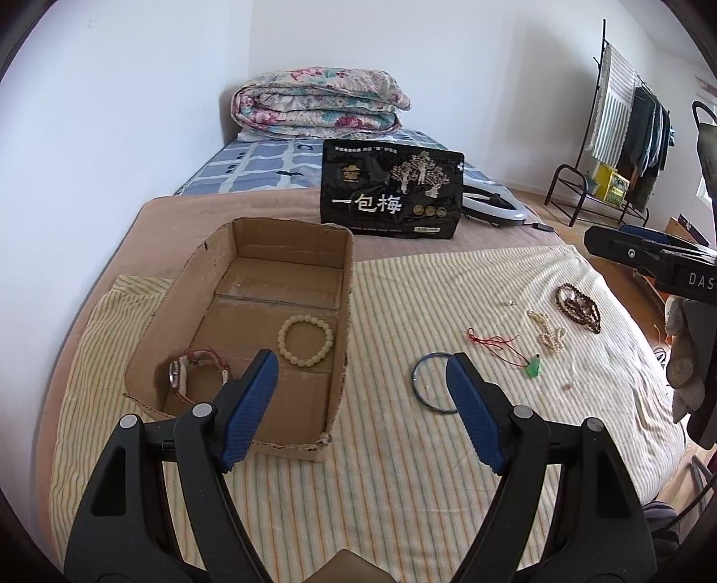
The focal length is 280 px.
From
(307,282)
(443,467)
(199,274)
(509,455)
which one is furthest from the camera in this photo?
(307,282)

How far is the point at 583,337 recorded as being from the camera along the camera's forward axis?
1.009 ft

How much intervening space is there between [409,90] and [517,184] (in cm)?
114.8

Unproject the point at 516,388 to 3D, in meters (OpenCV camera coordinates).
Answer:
(0.171, 0.115, 0.250)

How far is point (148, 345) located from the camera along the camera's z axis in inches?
7.28

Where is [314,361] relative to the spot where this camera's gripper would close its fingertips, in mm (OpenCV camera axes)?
(-42, 40, 125)

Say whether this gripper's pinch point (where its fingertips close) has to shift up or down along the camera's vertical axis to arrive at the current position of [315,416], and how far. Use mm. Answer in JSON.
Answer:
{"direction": "down", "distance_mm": 80}

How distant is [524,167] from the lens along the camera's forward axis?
174.4 centimetres

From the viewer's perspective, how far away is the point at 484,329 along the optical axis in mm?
312

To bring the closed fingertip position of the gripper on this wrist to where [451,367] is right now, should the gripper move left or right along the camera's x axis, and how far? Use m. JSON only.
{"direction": "right", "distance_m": 0.038}

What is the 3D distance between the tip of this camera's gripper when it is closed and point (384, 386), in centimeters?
13.7

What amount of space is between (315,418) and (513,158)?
2.17m

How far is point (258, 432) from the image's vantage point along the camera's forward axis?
0.20 metres

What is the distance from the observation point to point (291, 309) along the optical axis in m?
0.30

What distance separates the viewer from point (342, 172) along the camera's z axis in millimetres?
404

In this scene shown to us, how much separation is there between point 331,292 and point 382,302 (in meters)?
0.06

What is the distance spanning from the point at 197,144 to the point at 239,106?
0.29m

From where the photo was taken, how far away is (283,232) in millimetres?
344

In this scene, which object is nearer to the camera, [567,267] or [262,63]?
[567,267]

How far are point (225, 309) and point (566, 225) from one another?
203.9 centimetres

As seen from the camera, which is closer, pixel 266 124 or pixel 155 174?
pixel 155 174

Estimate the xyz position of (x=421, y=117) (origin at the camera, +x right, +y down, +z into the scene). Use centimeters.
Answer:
(38.6, -101.9, 145.3)

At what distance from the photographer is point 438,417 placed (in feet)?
0.74

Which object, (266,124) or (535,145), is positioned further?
(535,145)

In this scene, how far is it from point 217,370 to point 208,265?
0.13 m

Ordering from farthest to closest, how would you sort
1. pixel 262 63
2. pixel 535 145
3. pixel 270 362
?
1. pixel 535 145
2. pixel 262 63
3. pixel 270 362

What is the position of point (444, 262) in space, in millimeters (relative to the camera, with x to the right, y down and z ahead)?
(131, -31, 409)
